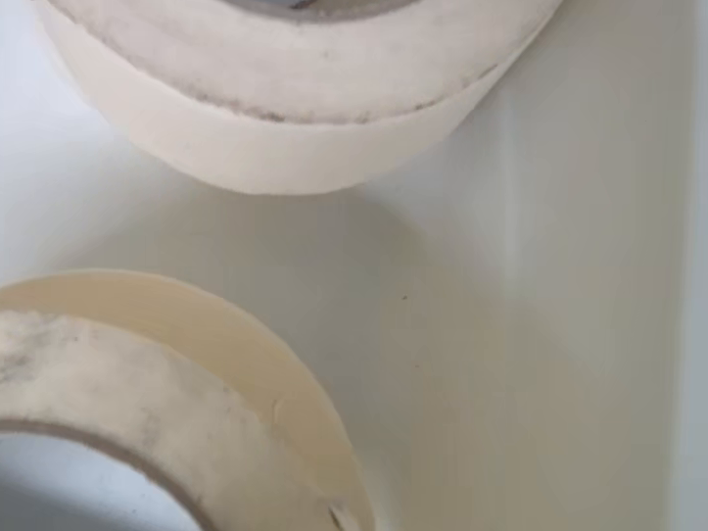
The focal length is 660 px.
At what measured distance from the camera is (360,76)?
0.396 feet

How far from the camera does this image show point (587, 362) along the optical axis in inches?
4.78

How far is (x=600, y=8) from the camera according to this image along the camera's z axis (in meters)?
0.142

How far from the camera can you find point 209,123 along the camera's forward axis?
0.117 metres

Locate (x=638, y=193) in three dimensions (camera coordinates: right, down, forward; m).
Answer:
(0.046, -0.010, 0.120)

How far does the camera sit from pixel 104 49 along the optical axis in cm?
11.1

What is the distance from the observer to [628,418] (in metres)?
0.109

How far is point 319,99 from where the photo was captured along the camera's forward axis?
11.8 cm

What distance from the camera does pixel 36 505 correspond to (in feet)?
0.505

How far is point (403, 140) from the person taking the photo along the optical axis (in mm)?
133

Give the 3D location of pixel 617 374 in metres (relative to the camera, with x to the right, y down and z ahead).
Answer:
(0.041, 0.017, 0.114)

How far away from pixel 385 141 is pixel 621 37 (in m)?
0.046

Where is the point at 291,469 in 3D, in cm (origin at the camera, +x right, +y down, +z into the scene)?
(-1.0, 2.9, 9.9)

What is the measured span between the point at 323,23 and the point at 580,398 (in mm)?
76
